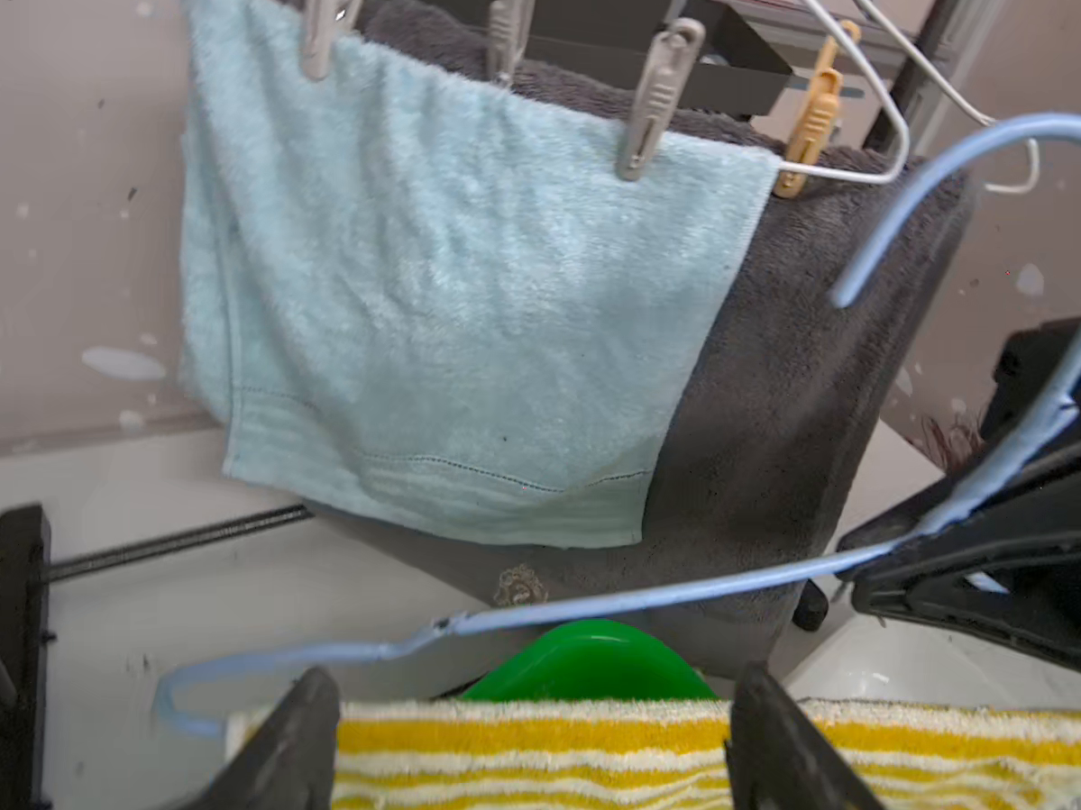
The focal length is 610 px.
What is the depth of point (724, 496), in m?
0.395
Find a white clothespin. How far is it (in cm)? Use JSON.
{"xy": [674, 51], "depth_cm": 23.6}
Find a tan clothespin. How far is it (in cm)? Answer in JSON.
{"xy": [819, 112], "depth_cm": 28.1}
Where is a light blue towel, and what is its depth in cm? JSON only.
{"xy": [453, 303], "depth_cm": 32.6}
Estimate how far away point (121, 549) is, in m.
0.462
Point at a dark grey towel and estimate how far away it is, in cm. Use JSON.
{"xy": [801, 363], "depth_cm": 34.3}
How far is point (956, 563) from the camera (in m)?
0.154
